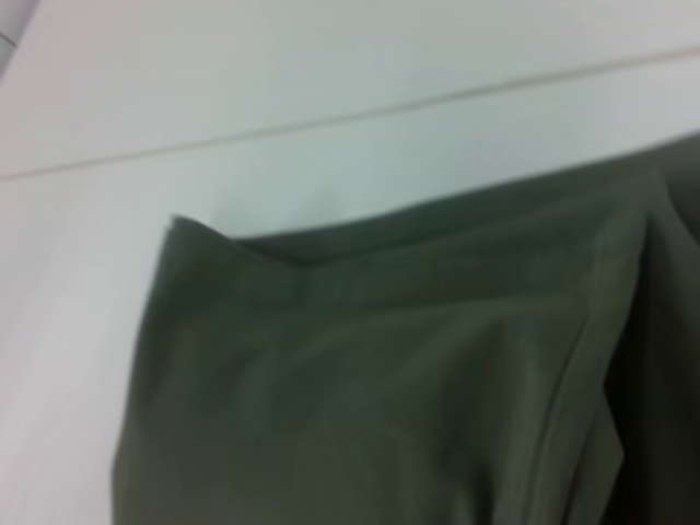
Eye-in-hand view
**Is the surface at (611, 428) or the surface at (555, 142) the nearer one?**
The surface at (611, 428) is closer to the camera.

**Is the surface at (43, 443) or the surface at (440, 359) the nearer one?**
The surface at (440, 359) is closer to the camera.

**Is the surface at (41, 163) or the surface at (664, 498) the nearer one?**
The surface at (664, 498) is closer to the camera.

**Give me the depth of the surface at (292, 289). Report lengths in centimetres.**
34.2 cm, roughly.

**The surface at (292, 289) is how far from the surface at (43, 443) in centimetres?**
It's about 18.7 cm.

